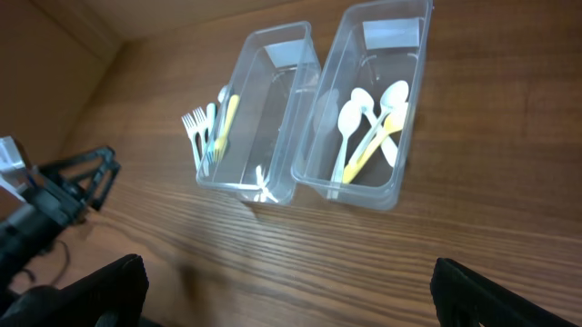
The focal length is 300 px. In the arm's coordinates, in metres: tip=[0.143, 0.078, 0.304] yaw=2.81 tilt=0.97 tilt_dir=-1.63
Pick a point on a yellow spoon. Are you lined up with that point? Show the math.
Yellow spoon: pixel (393, 126)
Where the gripper would land if lowered straight down: (386, 307)
Error right in the image ≈ 0.046 m
Error up in the image ≈ 0.243 m
Image right, in the arm's axes = (cos(yaw), sin(yaw)) = (cos(2.81), sin(2.81)) = (-0.946, 0.326)
Image up, in the arm's axes = (-sin(yaw), cos(yaw)) = (-0.326, -0.946)
Move = error right · image right + error up · image up = 0.046 · (-0.946, 0.326) + 0.243 · (-0.326, -0.946) = (-0.123, -0.215) m
New position = tip + move = (0.143, 0.078) + (-0.123, -0.215) = (0.020, -0.137) m
Length of the move = √((-0.123)² + (-0.215)²) = 0.248 m
Lined up (within 0.02 m)? 0.248 ≥ 0.02, so no
